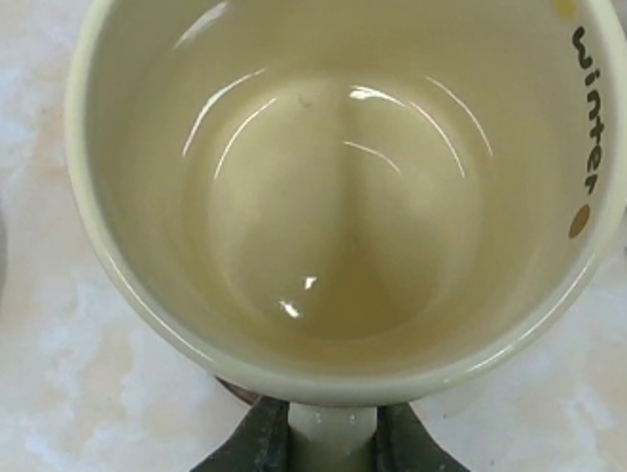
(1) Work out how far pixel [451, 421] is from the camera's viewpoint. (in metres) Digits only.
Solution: 0.217
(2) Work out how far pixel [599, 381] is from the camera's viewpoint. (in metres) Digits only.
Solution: 0.220
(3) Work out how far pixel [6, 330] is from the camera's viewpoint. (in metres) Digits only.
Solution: 0.225
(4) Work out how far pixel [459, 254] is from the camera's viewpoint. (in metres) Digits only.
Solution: 0.139
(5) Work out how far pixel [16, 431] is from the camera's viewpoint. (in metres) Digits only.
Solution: 0.217
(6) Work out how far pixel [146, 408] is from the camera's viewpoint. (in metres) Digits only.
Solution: 0.219
